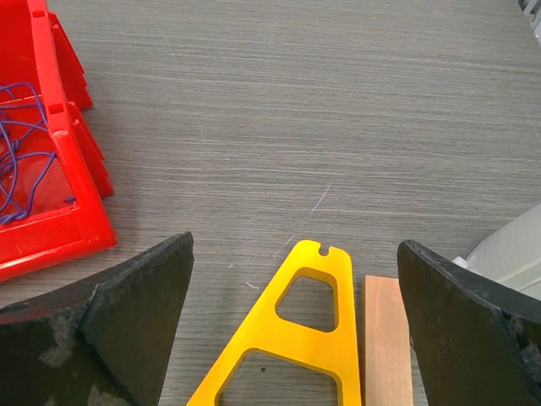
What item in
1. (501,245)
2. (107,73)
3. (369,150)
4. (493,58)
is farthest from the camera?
(493,58)

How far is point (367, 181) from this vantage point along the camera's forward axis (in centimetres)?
27.0

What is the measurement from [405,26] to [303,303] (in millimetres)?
317

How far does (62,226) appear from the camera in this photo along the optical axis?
202mm

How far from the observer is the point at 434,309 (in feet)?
0.344

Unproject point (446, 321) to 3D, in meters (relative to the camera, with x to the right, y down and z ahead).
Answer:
(0.048, 0.033, 0.096)

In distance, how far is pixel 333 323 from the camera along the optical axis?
0.214 m

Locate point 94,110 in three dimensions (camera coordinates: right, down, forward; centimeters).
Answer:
(-14.0, -7.4, 30.4)

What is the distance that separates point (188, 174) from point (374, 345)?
0.170 m

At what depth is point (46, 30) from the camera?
232mm

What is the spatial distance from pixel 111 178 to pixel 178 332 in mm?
124

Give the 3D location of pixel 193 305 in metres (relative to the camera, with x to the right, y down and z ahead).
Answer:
(-0.045, 0.061, 0.221)

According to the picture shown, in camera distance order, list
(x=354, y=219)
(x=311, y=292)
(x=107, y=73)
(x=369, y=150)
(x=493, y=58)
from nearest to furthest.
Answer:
(x=311, y=292) < (x=354, y=219) < (x=369, y=150) < (x=107, y=73) < (x=493, y=58)

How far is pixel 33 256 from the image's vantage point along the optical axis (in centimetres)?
20.2

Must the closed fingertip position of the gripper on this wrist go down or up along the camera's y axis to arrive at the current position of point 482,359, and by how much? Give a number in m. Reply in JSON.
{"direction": "down", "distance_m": 0.018}

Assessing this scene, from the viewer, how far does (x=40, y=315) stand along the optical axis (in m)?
0.072

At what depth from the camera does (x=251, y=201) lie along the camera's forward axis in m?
0.260

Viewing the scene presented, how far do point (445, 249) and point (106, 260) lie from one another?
0.726 feet

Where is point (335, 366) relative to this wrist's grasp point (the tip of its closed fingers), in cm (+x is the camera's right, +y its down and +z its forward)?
(2.5, 6.8, 3.9)

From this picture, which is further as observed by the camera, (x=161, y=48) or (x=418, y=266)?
(x=161, y=48)

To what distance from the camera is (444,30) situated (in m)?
0.375

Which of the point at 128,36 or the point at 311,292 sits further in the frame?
the point at 128,36

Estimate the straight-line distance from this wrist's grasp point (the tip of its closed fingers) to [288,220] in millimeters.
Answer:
103

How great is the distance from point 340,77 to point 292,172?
0.391 ft

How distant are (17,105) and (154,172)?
125 millimetres

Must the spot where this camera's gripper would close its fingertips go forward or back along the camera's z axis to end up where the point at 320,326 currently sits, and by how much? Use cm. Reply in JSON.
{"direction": "forward", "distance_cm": 6.4}

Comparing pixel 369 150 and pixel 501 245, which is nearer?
pixel 501 245
